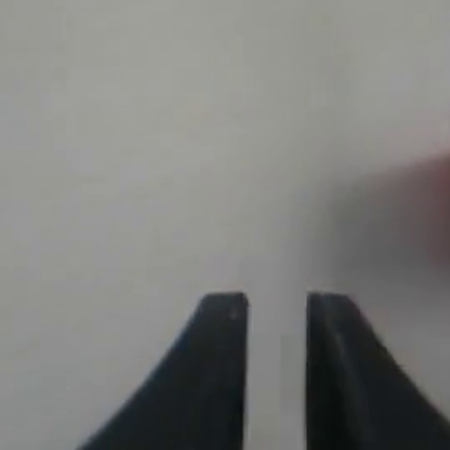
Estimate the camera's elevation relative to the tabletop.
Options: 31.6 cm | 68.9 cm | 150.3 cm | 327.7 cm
31.6 cm
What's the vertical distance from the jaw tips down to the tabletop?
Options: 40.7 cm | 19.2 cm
19.2 cm
